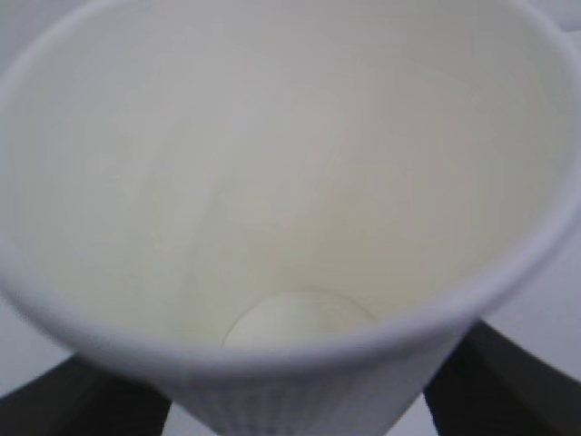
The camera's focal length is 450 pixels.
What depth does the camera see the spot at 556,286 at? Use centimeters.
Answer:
25.6 centimeters.
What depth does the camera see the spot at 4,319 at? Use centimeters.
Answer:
23.3 centimeters.
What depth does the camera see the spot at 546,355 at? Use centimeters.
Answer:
22.2 centimeters.
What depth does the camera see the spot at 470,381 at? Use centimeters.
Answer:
8.5 centimeters.
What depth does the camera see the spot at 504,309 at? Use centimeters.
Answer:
24.3 centimeters.
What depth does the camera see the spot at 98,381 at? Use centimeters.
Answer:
7.4 centimeters.
